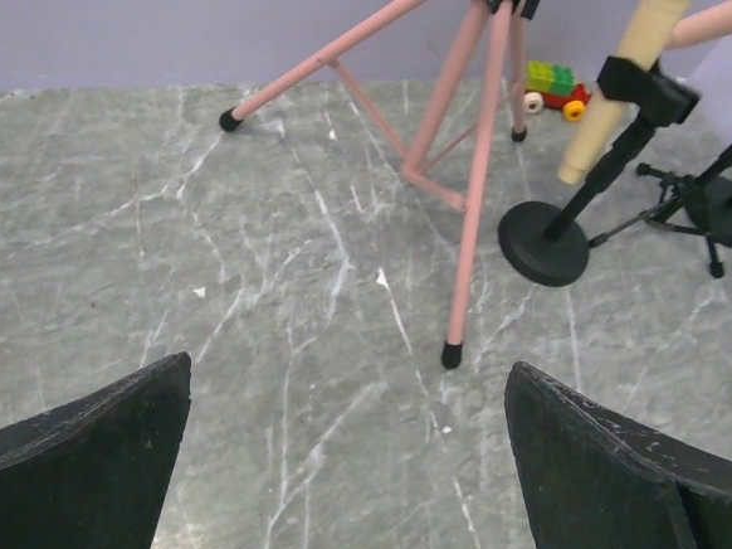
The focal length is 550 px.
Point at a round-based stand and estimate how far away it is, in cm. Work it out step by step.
Pixel: (549, 263)
Opposite edges: (510, 210), (578, 279)
Size in pixels = √((578 - 510)² + (279 - 210)²) = 97 px
Physical size ≈ 10.8 cm
Distance from the camera = focal length × physical size / size in pixels = 550 × 10.8 / 97 = 61.2 cm
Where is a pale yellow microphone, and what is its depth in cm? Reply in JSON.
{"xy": [598, 120], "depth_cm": 49.5}
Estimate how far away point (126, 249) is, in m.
0.505
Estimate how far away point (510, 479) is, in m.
0.486
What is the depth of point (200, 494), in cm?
42.3
